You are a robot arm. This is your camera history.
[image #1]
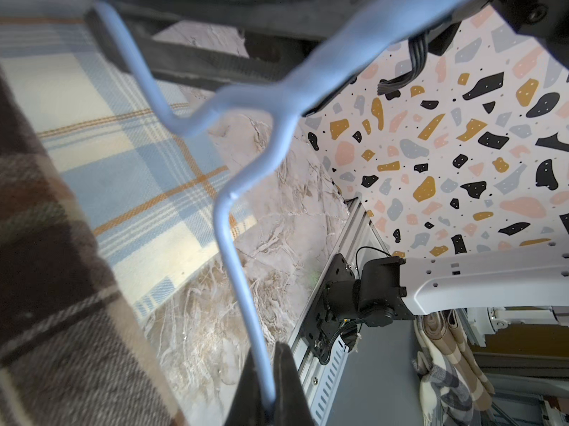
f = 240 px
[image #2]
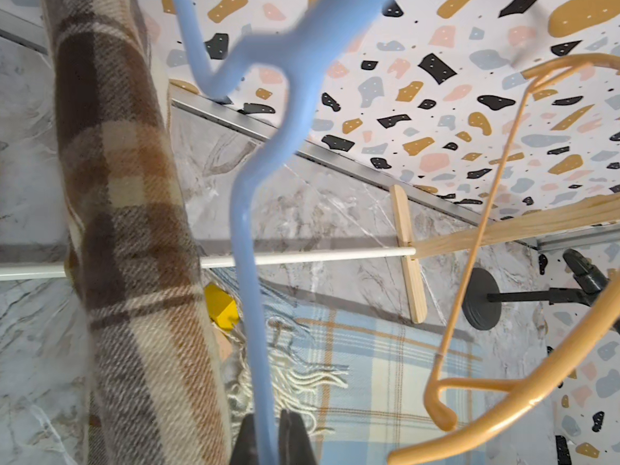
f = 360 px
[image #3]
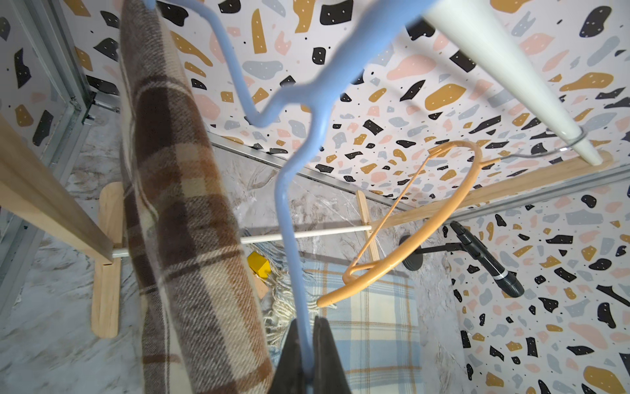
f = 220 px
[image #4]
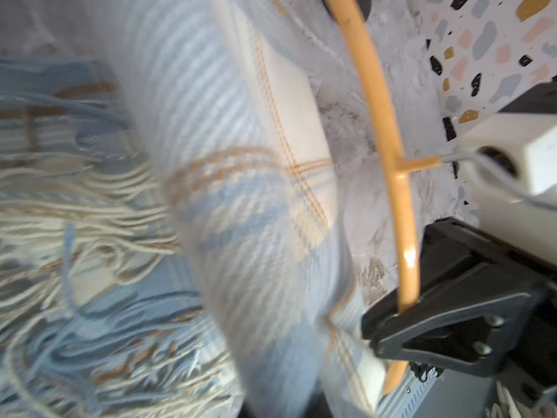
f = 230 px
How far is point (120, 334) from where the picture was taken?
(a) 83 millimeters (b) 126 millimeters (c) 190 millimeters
(c)
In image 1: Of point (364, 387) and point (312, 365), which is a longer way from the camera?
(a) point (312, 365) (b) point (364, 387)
(b)
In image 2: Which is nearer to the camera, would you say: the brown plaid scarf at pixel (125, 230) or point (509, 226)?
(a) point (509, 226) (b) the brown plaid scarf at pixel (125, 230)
(b)
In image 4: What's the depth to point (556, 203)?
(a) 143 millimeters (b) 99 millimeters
(b)
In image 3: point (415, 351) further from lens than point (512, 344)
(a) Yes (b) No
(b)
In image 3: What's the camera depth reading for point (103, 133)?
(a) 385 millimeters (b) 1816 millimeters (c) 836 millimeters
(a)
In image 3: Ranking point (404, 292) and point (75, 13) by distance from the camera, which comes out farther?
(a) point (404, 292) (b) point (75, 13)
(a)
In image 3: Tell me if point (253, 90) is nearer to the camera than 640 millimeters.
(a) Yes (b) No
(a)
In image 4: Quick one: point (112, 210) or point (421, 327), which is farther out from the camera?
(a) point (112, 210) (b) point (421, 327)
(a)
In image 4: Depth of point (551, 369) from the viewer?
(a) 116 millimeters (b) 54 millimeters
(a)
